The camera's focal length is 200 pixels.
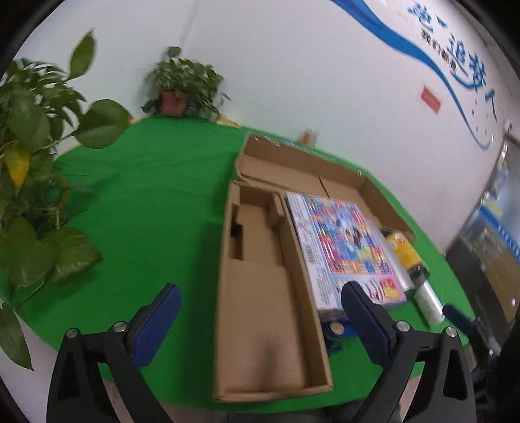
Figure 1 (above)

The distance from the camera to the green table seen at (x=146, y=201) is 30 centimetres.
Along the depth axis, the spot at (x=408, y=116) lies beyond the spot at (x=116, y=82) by 50 centimetres.
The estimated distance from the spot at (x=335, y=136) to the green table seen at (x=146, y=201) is 118 centimetres.
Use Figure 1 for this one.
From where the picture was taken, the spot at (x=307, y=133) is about 110 centimetres away.
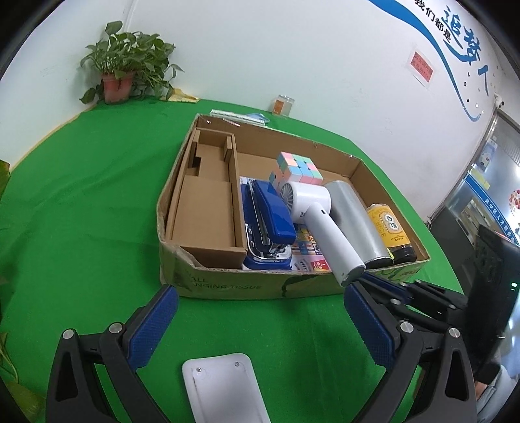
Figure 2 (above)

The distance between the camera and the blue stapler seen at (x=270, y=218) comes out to 20 centimetres.
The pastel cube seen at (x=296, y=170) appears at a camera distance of 27 centimetres.
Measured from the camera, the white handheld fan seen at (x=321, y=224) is 22 centimetres away.
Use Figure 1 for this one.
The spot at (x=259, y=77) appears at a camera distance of 91 centimetres.
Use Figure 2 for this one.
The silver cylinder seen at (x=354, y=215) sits 26 centimetres from the camera.
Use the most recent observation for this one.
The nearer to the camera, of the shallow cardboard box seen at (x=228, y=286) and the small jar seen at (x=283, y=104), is the shallow cardboard box.
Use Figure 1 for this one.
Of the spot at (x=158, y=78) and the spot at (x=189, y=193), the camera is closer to the spot at (x=189, y=193).
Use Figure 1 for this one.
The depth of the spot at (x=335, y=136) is 112 centimetres.
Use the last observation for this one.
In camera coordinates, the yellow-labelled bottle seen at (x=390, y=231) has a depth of 27 centimetres.
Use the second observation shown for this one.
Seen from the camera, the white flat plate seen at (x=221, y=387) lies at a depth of 13 centimetres.
